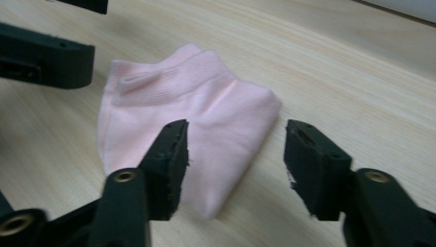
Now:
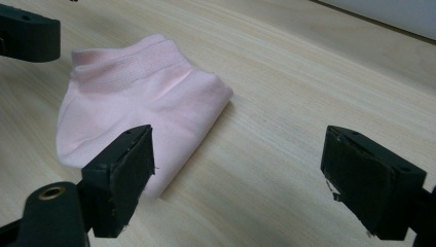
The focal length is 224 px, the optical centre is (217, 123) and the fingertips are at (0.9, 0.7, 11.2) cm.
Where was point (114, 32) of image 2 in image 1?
[145, 39]
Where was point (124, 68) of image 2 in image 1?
[170, 80]
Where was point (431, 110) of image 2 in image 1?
out of view
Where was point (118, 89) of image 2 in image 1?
[165, 103]
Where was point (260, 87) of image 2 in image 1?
[303, 100]
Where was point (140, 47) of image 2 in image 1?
[183, 58]
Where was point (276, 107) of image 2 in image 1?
[322, 122]
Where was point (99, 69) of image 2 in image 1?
[143, 81]
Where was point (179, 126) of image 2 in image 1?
[234, 143]
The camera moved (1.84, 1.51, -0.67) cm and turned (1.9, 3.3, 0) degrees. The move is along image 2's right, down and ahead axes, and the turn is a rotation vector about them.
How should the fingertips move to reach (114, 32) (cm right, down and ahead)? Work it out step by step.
Same point in image 1: (145, 39)
Lens distortion: small
Corrected for the turn = (145, 39) rotated by (-1.9, -3.3, 0) degrees = (131, 46)
Disparity in x = 131 − 114 = 17 px
Pixels from centre = 131 − 217 = -86 px
Depth = (focal length × move right − pixels from centre × move ahead) / disparity = (224 × 1.84 − (-86) × (-0.67)) / 17 = (412.16 − 57.62) / 17 = 354.54 / 17 = 20.9 cm
Right of the camera = (x − centre x) × depth / focal length = (114 − 217) × 20.9 / 224 = -9.6 cm
Down from the camera = (y − centre y) × depth / focal length = (32 − 123) × 20.9 / 224 = -8.5 cm
Offset = (right, down, depth) − fingertips = (-9.6, -8.5, 20.9) − (0.9, 0.7, 11.2) = (-10.5, -9.2, 9.7) cm
Between the fingers? no
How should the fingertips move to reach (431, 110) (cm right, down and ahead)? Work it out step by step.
Same point in image 1: out of view, so can't triangulate
Depth by eye ≈ 13.8 cm
Right of the camera = (x − centre x) × depth / focal length = (431 − 217) × 13.8 / 224 = 13.2 cm
Down from the camera = (y − centre y) × depth / focal length = (110 − 123) × 13.8 / 224 = -0.8 cm
Offset = (right, down, depth) − fingertips = (13.2, -0.8, 13.8) − (0.9, 0.7, 11.2) = (12.3, -1.5, 2.6) cm
Between the fingers? no
